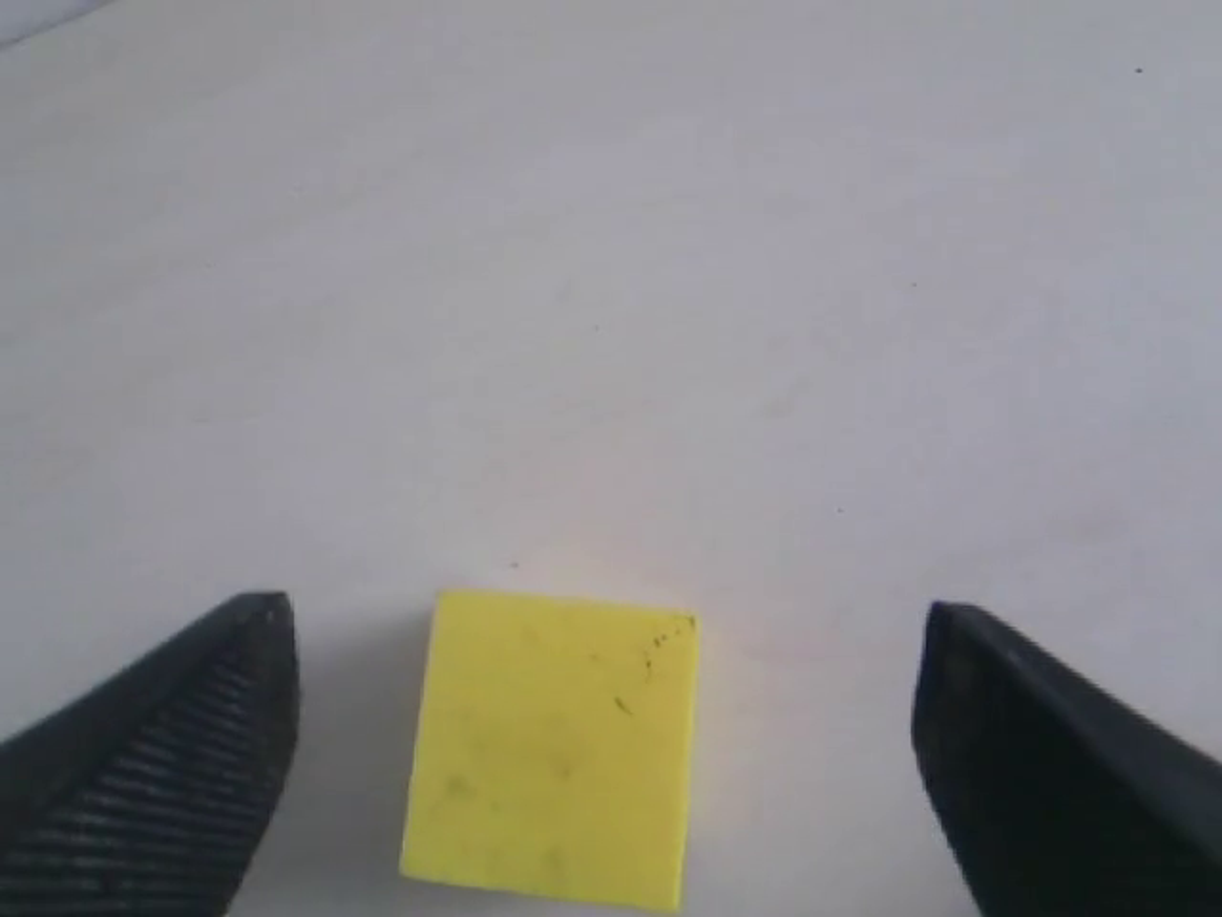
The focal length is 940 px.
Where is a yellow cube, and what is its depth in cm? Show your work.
Position in the image: (554, 740)
Edges: (418, 732), (687, 762)
Size in the image = sqrt((687 - 418)**2 + (762 - 732)**2) = 271 px
True size ~ 5.7 cm
Depth = focal length * true size / size in the image = 940 * 5.7 / 271 = 19.8 cm
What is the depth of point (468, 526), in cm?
26.9
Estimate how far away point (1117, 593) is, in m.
0.25
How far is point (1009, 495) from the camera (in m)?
0.26
